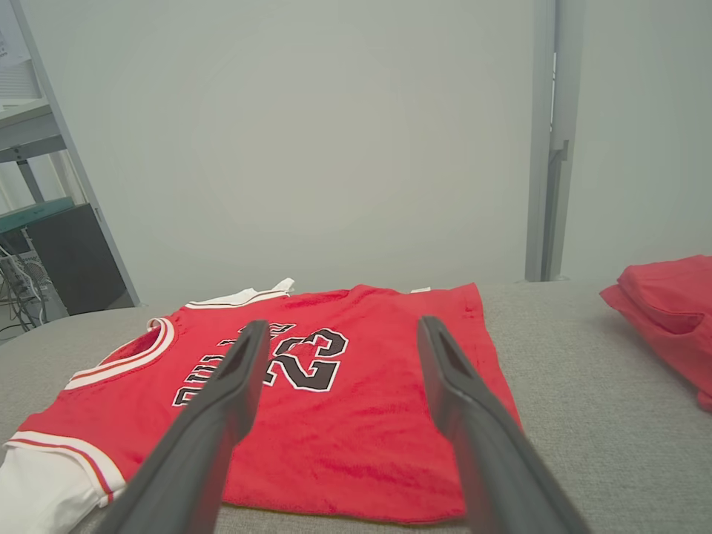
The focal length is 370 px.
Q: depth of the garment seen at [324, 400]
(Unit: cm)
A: 28.5
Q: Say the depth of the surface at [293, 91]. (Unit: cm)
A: 69.5
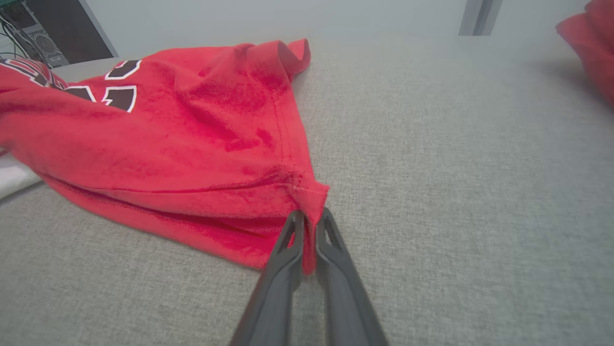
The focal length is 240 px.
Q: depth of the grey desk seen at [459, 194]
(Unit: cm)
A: 12.3
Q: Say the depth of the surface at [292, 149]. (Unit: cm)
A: 15.0
